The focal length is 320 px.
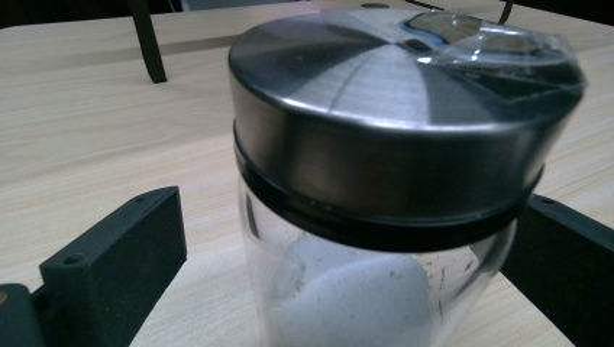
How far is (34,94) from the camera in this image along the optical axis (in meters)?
0.276

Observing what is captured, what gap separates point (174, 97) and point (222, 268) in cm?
18.8

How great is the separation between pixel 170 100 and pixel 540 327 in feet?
0.943

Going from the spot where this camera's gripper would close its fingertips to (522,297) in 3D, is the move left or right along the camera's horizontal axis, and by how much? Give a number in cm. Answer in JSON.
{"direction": "right", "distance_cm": 8.5}

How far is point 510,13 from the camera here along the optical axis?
0.531 meters

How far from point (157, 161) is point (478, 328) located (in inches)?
7.84

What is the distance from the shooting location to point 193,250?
15.2cm

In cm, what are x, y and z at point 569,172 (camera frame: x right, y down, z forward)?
(17.4, -0.1, 20.7)

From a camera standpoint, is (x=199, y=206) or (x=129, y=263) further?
(x=199, y=206)

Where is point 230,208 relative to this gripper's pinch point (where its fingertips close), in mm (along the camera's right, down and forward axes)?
(-52, 12, 61)

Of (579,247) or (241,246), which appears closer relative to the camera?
(579,247)

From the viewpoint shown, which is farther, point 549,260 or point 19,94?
point 19,94

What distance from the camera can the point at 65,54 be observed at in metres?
0.354

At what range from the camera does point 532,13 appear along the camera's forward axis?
1.758ft

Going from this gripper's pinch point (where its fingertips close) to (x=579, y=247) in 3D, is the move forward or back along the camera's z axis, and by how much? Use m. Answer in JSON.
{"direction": "back", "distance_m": 0.046}

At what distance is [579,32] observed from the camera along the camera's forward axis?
0.454 meters

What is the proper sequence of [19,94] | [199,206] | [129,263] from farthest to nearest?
[19,94] > [199,206] > [129,263]

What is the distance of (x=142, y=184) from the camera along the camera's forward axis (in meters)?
0.189

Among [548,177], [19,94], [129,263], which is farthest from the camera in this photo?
[19,94]

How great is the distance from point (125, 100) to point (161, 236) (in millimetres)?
243

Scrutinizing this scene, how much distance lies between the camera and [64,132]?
231mm

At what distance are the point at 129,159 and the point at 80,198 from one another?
3.9 cm

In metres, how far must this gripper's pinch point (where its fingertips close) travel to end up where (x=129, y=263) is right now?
0.068

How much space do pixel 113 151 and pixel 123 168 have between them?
0.024 metres

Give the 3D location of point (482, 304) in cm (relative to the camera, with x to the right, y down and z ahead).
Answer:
(7.6, 5.7, 13.5)

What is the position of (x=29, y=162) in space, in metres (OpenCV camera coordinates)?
(-0.181, -0.007, 0.203)

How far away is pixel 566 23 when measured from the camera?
1.607 ft
